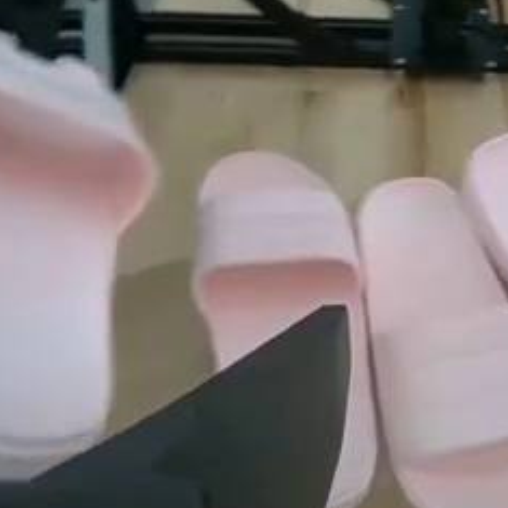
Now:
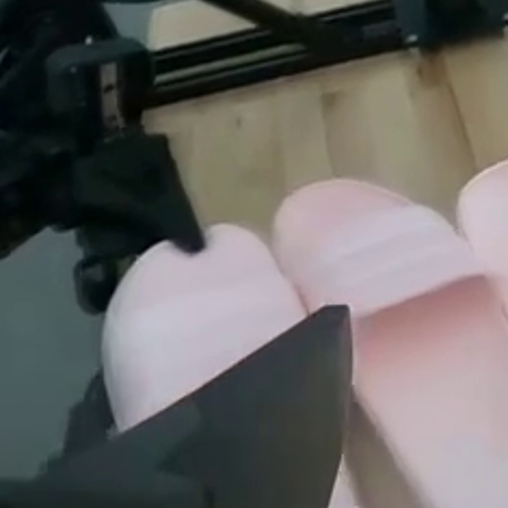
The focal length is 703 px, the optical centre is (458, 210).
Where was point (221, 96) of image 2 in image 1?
[210, 68]
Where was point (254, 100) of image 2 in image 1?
[239, 79]
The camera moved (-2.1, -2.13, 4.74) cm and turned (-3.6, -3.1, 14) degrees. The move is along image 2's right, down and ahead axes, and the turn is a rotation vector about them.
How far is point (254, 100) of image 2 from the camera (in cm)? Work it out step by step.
Match in image 1: (239, 79)
Lens distortion: small
With the camera's turn undone = (239, 79) rotated by (3.6, 3.1, -14) degrees = (247, 88)
Shift in y = 88 - 100 = -12 px
Pixels from centre = 88 - 210 = -122 px
Depth = (focal length * move down - pixels from centre * move ahead) / shift = (703 * (-2.13) - (-122) * 4.74) / (-12) = (-1497.39 - (-578.28)) / (-12) = -919.11 / (-12) = 76.6 cm
